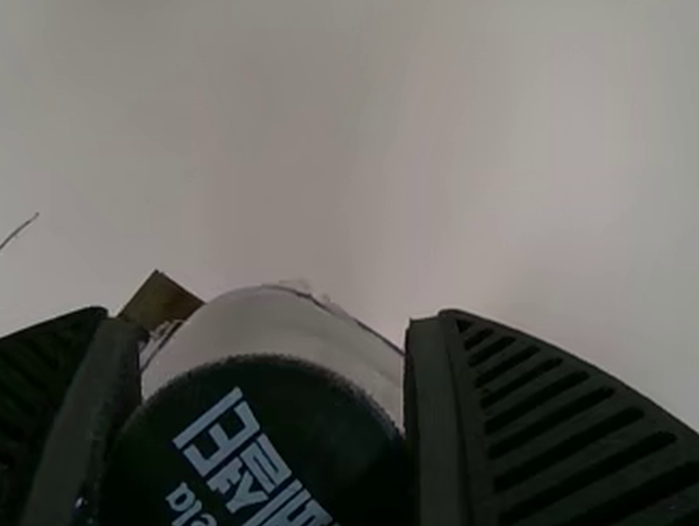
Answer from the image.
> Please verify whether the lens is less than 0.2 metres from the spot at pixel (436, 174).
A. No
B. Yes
A. No
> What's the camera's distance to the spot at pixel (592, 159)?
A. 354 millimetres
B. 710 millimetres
A. 354 millimetres
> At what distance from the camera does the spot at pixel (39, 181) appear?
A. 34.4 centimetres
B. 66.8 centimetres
A. 34.4 centimetres
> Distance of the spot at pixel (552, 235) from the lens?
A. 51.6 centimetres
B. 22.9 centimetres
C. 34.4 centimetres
C. 34.4 centimetres
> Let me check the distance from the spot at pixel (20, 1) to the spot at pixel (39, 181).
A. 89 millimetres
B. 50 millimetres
A. 89 millimetres
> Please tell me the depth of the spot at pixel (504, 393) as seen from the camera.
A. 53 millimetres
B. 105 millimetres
B. 105 millimetres
